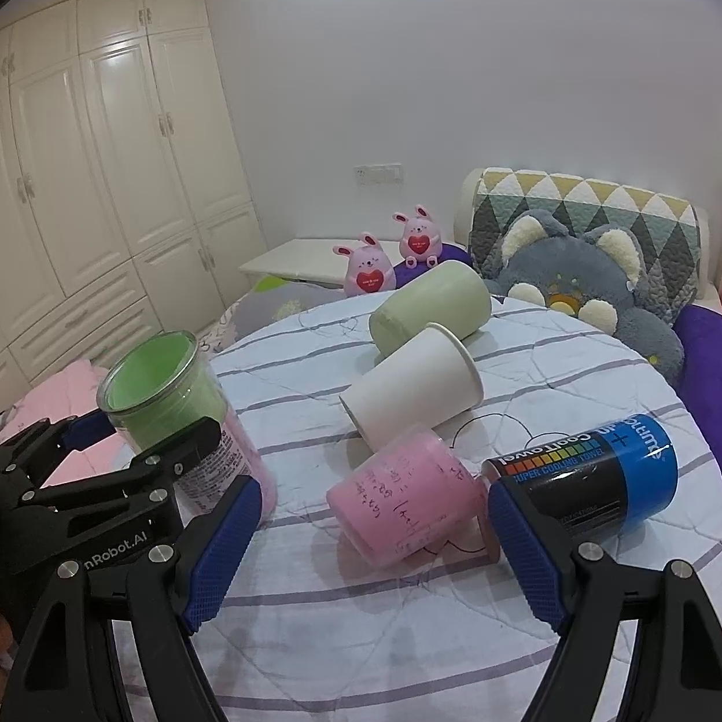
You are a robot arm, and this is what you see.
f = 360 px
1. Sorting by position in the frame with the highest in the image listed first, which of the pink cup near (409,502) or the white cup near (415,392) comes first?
the white cup
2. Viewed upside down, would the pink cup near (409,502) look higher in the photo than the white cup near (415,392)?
yes
